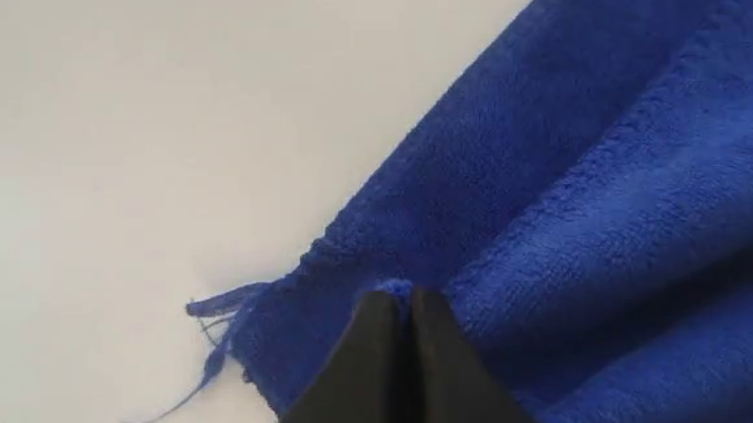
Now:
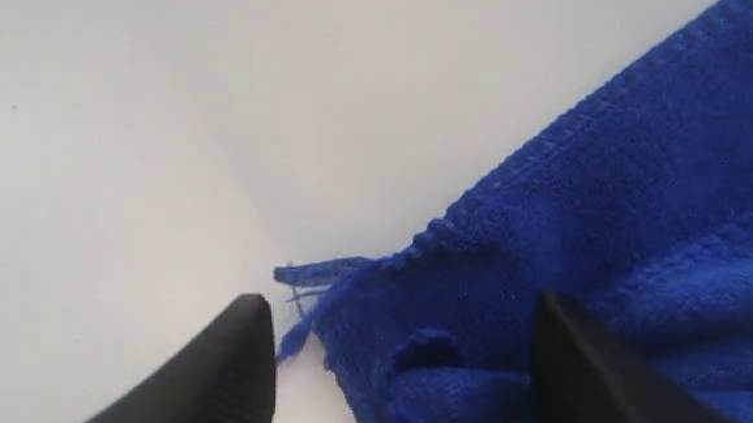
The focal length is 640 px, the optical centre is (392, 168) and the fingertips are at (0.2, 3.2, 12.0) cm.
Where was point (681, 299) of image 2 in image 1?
[525, 268]
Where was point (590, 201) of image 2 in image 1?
[441, 200]
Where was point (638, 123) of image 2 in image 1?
[464, 129]
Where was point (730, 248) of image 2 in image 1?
[559, 208]
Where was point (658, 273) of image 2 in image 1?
[502, 248]
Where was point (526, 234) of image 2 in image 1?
[393, 238]
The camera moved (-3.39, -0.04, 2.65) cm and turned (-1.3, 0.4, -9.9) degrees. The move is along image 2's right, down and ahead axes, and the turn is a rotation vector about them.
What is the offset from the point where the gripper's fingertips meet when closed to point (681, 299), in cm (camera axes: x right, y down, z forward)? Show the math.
Match in image 1: (525, 268)
Lens distortion: small
Corrected for the turn = (525, 268) rotated by (1.3, -0.4, 9.9) degrees = (502, 274)
Shift in x = 502 - 681 = -179 px
Pixels from centre = 502 - 392 = 110 px
Depth = (focal length * move right - pixels from centre * move ahead) / shift = (640 * (-3.39) - 110 * 2.65) / (-179) = (-2169.6 - 291.5) / (-179) = -2461.1 / (-179) = 13.7 cm
Right of the camera = (x - centre x) * depth / focal length = (681 - 392) * 13.7 / 640 = 6.2 cm
Down from the camera = (y - centre y) * depth / focal length = (299 - 168) * 13.7 / 640 = 2.8 cm
Offset = (right, down, depth) - fingertips = (6.2, 2.8, 13.7) - (0.2, 3.2, 12.0) = (6.0, -0.4, 1.7) cm
Between the fingers? no
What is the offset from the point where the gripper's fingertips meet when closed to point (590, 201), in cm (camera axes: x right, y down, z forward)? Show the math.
Match in image 1: (441, 200)
Lens distortion: small
Corrected for the turn = (441, 200) rotated by (1.3, -0.4, 9.9) degrees = (432, 193)
Shift in x = 432 - 590 = -158 px
Pixels from centre = 432 - 392 = 40 px
Depth = (focal length * move right - pixels from centre * move ahead) / shift = (640 * (-3.39) - 40 * 2.65) / (-158) = (-2169.6 - 106) / (-158) = -2275.6 / (-158) = 14.4 cm
Right of the camera = (x - centre x) * depth / focal length = (590 - 392) * 14.4 / 640 = 4.5 cm
Down from the camera = (y - centre y) * depth / focal length = (201 - 168) * 14.4 / 640 = 0.7 cm
Offset = (right, down, depth) - fingertips = (4.5, 0.7, 14.4) - (0.2, 3.2, 12.0) = (4.3, -2.5, 2.4) cm
Between the fingers? no
